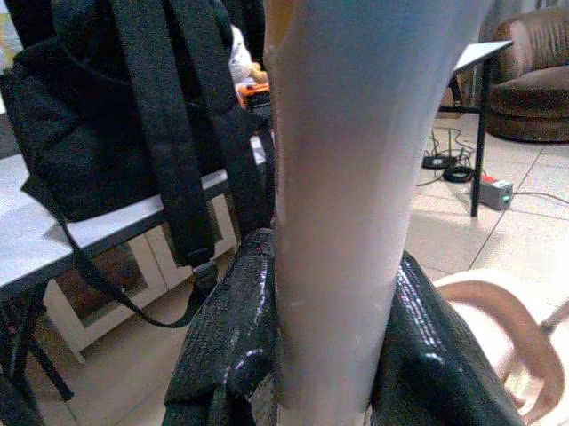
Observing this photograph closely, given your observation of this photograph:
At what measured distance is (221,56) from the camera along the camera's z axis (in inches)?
15.12

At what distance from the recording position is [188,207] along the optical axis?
1.298 ft

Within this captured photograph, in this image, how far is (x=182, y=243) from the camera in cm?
40.9

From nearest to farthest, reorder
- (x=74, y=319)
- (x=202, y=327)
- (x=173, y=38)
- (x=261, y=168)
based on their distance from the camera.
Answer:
(x=202, y=327) → (x=173, y=38) → (x=261, y=168) → (x=74, y=319)

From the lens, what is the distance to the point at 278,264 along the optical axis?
6.4 centimetres

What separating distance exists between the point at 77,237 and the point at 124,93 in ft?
0.556

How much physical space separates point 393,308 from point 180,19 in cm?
36.8

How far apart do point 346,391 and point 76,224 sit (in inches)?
17.88

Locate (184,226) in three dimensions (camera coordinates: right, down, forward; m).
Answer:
(-0.113, 0.013, 0.402)

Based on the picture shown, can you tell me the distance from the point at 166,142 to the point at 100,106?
105 millimetres

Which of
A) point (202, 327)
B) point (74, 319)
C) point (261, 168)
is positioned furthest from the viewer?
point (74, 319)

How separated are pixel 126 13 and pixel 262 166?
0.850ft

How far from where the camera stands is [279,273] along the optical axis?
64mm

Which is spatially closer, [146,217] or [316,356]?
[316,356]

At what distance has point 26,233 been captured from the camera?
17.36 inches

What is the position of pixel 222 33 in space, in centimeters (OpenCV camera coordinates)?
(-7.0, -20.1, 40.0)

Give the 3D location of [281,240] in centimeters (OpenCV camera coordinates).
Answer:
(-0.1, 0.4, 6.1)

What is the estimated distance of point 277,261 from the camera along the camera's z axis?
0.064 meters

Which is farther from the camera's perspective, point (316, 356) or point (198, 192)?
point (198, 192)

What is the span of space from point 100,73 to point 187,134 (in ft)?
0.351

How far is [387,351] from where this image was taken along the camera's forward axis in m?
0.062

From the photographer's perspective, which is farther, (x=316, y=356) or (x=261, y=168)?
(x=261, y=168)

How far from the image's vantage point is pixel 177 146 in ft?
1.210
